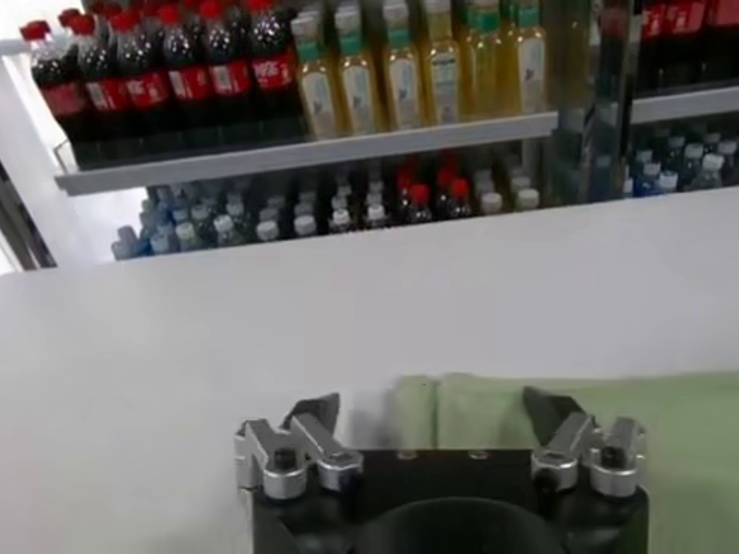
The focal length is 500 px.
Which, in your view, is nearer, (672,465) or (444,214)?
(672,465)

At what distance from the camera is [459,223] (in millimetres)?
387

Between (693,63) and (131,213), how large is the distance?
4.882 feet

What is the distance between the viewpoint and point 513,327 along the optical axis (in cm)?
27.4

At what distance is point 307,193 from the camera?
109.3cm

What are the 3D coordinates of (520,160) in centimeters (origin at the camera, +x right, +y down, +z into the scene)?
(33.1, -25.6, 106.5)

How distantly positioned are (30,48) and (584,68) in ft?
2.917

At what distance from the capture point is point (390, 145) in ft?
2.835

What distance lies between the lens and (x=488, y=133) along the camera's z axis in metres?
0.846

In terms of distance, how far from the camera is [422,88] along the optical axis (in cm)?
85.0

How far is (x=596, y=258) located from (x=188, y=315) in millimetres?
272

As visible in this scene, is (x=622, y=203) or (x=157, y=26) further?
(x=157, y=26)

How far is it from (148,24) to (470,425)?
861 mm

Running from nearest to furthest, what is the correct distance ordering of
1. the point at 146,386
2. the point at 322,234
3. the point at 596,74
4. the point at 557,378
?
the point at 557,378 < the point at 146,386 < the point at 596,74 < the point at 322,234

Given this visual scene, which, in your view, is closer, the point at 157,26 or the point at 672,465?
the point at 672,465

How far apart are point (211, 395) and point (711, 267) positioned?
1.004ft

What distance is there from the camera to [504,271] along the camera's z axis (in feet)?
1.057

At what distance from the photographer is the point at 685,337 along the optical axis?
247 mm

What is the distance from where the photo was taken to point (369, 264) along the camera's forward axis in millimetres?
353

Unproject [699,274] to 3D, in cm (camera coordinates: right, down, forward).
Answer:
(20.3, -0.1, 28.9)

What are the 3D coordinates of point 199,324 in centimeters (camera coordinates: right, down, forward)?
(-10.7, 3.0, 32.0)

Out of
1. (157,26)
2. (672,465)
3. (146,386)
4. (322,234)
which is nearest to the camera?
(672,465)

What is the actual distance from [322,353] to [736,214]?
1.025 ft
